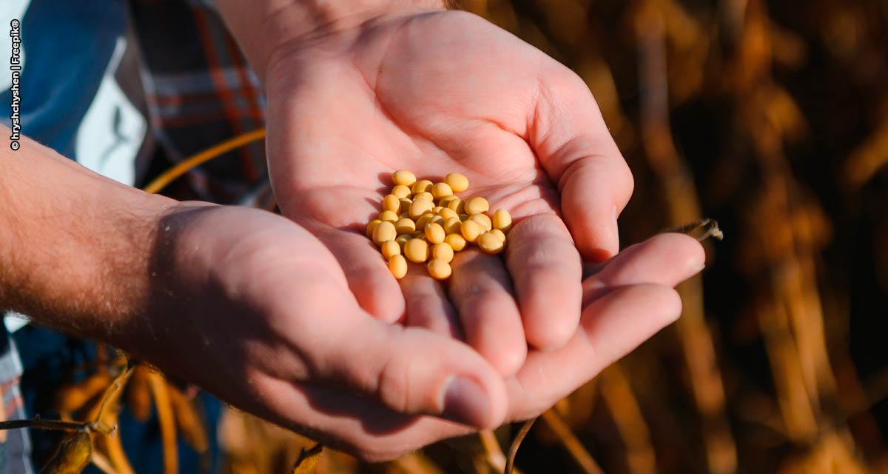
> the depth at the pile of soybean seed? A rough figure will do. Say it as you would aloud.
Thirty-seven centimetres
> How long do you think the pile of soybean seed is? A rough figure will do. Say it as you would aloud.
Five centimetres
